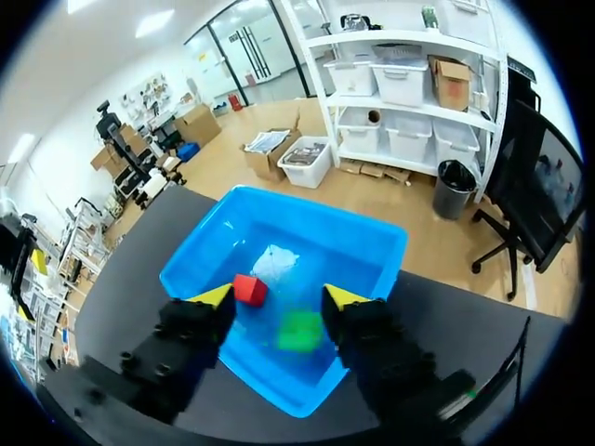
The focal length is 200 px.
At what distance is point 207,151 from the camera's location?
258.6 cm

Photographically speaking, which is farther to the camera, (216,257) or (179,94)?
(179,94)

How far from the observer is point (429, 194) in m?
1.02

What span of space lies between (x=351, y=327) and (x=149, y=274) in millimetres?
392

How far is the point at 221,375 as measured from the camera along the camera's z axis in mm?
165

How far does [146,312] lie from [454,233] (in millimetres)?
1306

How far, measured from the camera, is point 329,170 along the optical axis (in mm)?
1487

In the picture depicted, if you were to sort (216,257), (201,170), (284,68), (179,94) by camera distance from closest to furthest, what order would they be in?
(216,257)
(201,170)
(284,68)
(179,94)

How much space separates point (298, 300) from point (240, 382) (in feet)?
0.40

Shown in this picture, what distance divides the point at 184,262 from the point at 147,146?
3.66 meters

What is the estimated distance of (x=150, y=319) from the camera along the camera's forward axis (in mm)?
243

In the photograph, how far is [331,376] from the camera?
0.09 meters

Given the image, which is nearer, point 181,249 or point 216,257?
point 181,249

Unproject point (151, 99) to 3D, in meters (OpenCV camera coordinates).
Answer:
(-2.934, -2.547, 2.942)

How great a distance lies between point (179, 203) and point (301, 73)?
3.11m

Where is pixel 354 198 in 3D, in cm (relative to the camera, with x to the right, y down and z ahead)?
(44.7, -12.1, 123.1)

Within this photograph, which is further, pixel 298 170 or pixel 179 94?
pixel 179 94

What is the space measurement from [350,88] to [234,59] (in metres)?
3.20

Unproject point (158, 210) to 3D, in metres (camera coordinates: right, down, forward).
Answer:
(-0.352, -0.018, 0.460)

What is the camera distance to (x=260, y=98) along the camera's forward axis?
3.29m

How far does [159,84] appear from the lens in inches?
114.05

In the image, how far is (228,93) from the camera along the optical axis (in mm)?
3509

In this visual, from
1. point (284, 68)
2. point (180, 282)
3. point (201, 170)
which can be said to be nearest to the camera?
point (180, 282)
